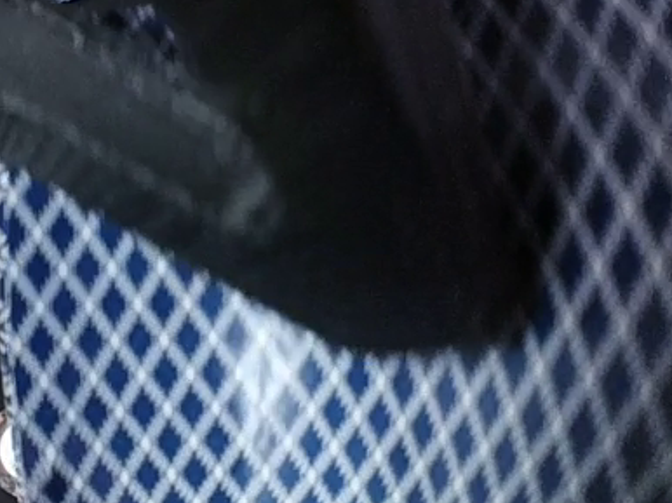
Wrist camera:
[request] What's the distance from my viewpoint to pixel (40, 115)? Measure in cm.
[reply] ~3.6 cm
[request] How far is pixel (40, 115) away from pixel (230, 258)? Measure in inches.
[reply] ~0.6 in
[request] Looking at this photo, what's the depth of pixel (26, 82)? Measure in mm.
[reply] ~36 mm
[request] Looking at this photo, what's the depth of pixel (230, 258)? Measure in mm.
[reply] ~40 mm
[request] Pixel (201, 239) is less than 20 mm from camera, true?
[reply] No
